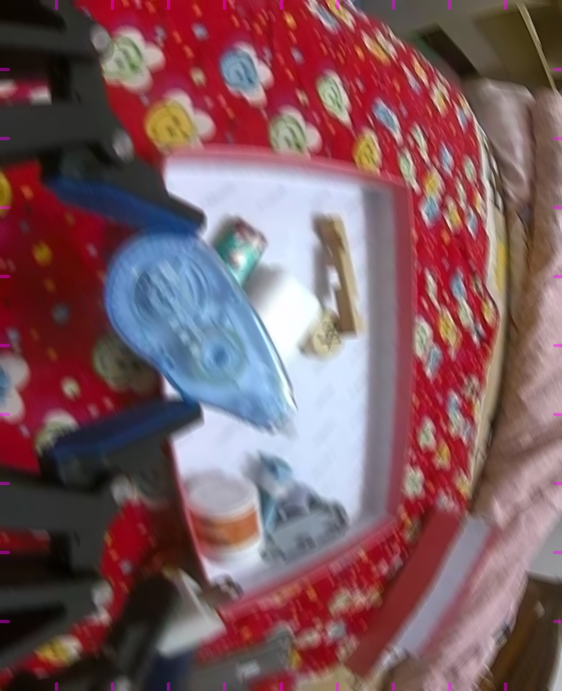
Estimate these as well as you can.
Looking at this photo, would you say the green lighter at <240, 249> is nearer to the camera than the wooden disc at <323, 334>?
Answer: yes
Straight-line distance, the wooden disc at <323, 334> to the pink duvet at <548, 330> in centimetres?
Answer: About 59.3 cm apart.
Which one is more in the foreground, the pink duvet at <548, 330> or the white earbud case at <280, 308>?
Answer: I'd say the white earbud case.
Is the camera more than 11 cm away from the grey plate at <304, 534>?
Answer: yes
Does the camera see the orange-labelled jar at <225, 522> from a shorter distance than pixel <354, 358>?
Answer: yes
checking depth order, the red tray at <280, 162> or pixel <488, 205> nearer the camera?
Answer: That's the red tray at <280, 162>.
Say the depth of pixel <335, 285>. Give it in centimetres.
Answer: I'd estimate 24.8 cm.
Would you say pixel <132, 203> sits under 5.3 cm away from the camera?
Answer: no
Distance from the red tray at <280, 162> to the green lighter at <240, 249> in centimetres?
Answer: ~5.2 cm
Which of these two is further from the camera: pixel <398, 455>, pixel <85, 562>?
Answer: Pixel <398, 455> is the farther one.
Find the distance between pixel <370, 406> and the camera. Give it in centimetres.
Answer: About 29.0 cm.
